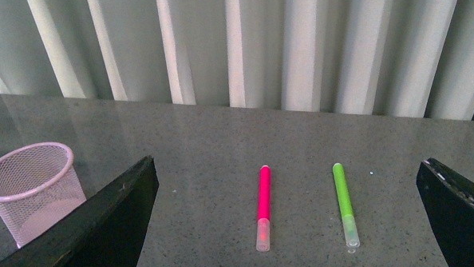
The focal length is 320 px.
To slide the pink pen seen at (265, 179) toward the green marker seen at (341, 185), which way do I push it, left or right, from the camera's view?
Right.
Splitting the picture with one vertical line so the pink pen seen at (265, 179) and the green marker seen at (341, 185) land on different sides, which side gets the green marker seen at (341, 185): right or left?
Right.
